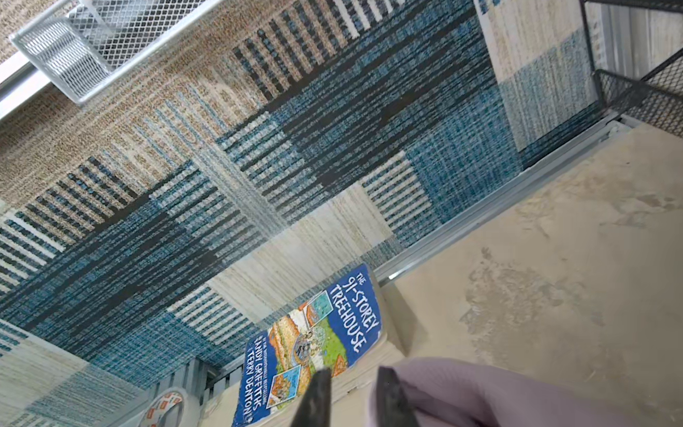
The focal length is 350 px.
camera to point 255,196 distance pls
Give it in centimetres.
approximately 44.3 cm
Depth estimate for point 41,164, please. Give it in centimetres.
approximately 37.4 cm
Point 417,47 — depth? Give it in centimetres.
approximately 38.1 cm
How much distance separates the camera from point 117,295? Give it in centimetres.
approximately 48.3 cm
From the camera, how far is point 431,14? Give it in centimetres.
approximately 36.5 cm
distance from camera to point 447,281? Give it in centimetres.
approximately 40.9 cm
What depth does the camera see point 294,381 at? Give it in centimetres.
approximately 39.9 cm
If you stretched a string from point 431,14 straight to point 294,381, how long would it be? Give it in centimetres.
approximately 40.5 cm
